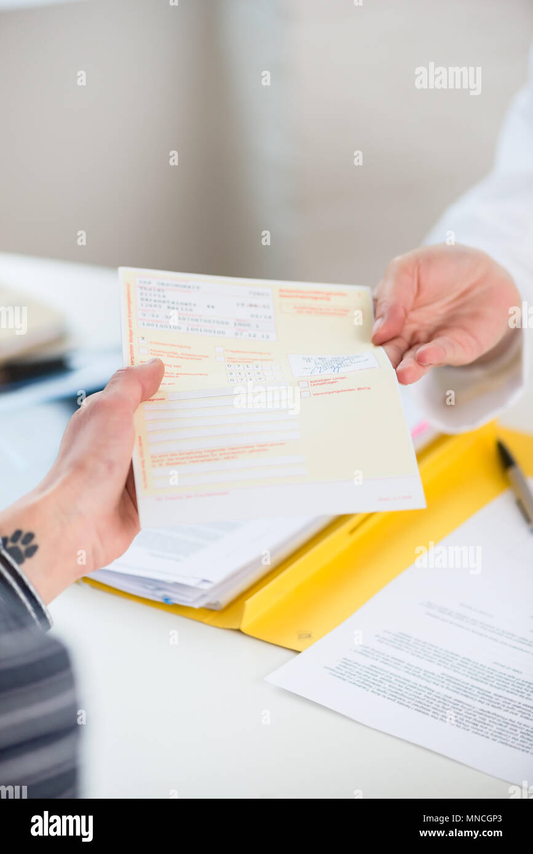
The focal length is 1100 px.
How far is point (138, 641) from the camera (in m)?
0.644
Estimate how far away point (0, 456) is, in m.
0.787
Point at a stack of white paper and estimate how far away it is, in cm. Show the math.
Location: (206, 560)
Edges: (91, 576), (329, 520)
Apparent span = sqrt((329 - 91)**2 + (576 - 520)**2) = 244 px
Actual span ~ 15.1 cm
Distance = focal length * actual span / apparent span = 1100 * 15.1 / 244 = 68.1 cm
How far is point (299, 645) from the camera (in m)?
0.633
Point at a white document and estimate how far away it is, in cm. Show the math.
Location: (263, 401)
Edges: (122, 330), (419, 481)
Apparent span = sqrt((419 - 122)**2 + (481 - 330)**2) = 333 px
Actual span ~ 19.1 cm
Distance = focal length * actual span / apparent span = 1100 * 19.1 / 333 = 63.1 cm
